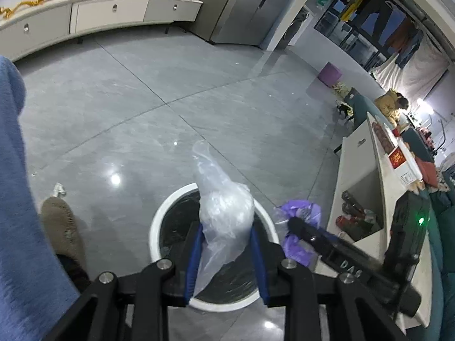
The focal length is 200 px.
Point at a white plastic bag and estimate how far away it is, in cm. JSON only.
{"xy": [226, 210], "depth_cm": 10.4}
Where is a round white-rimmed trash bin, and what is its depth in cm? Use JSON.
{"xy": [153, 242], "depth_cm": 28.6}
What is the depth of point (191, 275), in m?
0.078
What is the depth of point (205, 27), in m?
1.453
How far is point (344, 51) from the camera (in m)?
2.559
